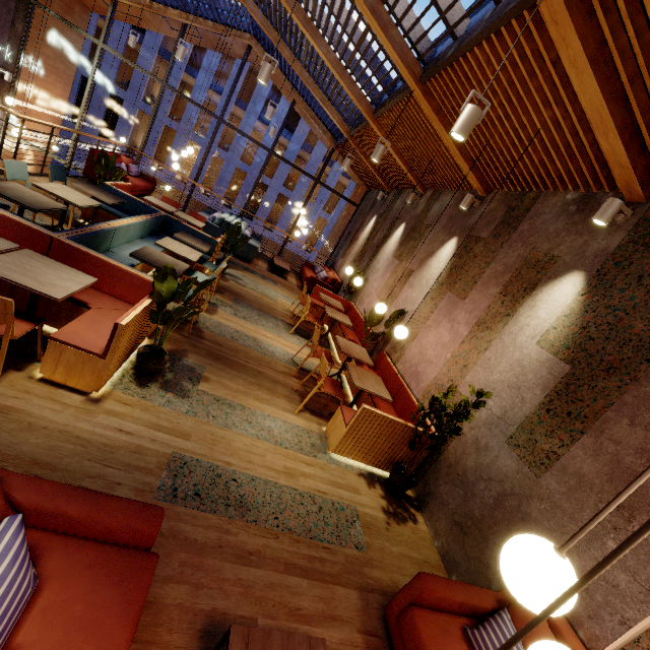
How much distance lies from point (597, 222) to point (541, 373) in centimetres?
165

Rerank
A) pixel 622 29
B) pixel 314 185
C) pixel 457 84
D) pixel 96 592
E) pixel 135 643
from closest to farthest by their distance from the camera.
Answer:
pixel 96 592
pixel 135 643
pixel 622 29
pixel 457 84
pixel 314 185

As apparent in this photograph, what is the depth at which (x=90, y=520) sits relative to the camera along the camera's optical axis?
166cm

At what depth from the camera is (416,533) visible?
365 centimetres

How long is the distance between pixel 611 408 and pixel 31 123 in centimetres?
1811

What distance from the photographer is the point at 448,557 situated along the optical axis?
3434 millimetres

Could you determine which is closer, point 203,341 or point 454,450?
point 454,450

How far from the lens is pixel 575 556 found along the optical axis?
2.52 meters

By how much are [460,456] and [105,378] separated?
388 centimetres

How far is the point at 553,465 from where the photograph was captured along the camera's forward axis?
2926 mm

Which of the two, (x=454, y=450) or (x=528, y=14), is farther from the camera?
(x=454, y=450)

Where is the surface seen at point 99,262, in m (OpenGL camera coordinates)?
(-2.52, 0.70, -3.62)

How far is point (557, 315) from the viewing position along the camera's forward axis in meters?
3.52

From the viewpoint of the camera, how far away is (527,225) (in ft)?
14.7

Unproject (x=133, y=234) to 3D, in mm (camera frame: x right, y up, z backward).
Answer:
(-3196, 1518, -5426)

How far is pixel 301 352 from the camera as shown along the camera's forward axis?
6.32m

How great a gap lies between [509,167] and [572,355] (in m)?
3.06

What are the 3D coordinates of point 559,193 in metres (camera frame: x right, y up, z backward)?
(3.05, 1.71, -4.23)

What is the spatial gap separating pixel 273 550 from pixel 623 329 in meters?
3.56

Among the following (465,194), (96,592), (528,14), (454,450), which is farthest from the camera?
(465,194)

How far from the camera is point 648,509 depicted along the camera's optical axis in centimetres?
228

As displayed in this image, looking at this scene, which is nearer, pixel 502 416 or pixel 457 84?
pixel 502 416

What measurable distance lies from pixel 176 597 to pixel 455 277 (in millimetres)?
5246
